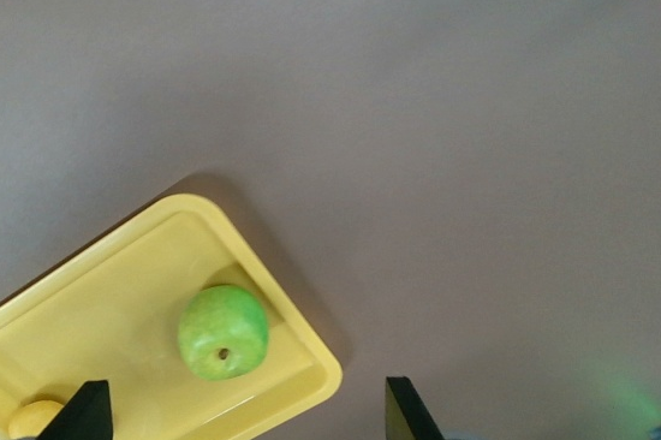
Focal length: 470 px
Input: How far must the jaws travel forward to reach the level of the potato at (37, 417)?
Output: 28.2 centimeters
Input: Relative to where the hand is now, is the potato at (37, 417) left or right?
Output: Left
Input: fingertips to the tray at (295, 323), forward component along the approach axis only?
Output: 26.5 centimeters
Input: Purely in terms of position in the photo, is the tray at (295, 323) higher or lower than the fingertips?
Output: Higher
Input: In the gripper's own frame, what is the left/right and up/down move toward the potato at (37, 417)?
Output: Left 22.8 centimeters, down 17.4 centimeters
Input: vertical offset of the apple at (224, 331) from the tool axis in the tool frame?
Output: Down 6.0 centimeters
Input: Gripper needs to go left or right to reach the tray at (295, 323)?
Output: Right
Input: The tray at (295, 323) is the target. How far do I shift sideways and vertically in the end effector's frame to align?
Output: Right 2.8 centimeters, down 7.0 centimeters
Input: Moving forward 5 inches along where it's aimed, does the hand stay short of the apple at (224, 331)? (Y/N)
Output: Y
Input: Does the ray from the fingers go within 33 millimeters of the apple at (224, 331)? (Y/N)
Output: N
